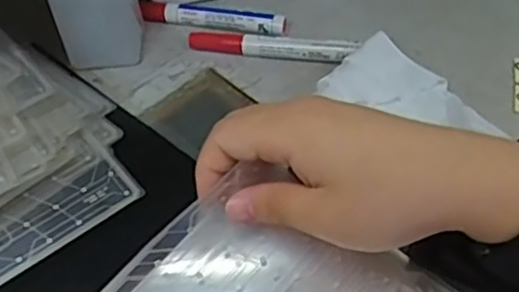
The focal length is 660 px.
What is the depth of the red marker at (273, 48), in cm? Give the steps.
Edge pixels: (188, 40), (352, 53)
Actual size across the line of sight ≈ 12.4 cm
Size in the image = √((352 - 188)² + (53 - 40)²) = 165 px
Depth = focal length × actual size / size in the image = 660 × 12.4 / 165 = 49.6 cm
